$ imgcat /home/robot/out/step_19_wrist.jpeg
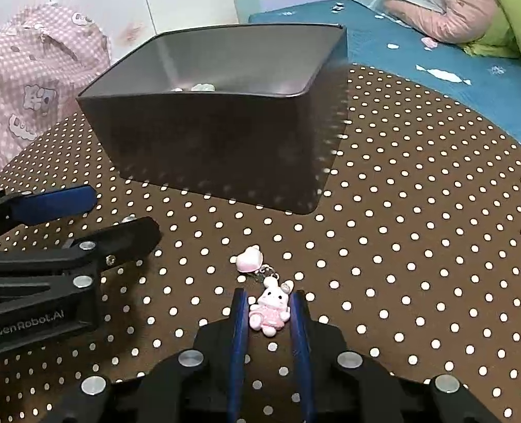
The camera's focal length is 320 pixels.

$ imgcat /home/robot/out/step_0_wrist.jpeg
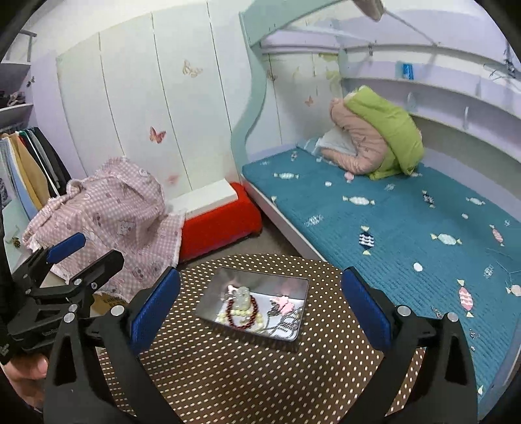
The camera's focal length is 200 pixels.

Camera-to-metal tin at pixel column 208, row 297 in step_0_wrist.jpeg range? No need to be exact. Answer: 11 inches
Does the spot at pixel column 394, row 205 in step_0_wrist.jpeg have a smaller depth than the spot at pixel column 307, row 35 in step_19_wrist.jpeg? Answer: No
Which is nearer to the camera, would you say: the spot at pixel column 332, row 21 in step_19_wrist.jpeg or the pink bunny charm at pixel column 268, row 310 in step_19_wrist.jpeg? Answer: The pink bunny charm at pixel column 268, row 310 in step_19_wrist.jpeg
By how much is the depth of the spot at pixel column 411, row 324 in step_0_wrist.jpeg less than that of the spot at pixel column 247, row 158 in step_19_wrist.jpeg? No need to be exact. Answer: 4 inches
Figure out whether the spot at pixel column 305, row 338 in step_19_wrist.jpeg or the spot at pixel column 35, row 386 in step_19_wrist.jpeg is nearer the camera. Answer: The spot at pixel column 305, row 338 in step_19_wrist.jpeg
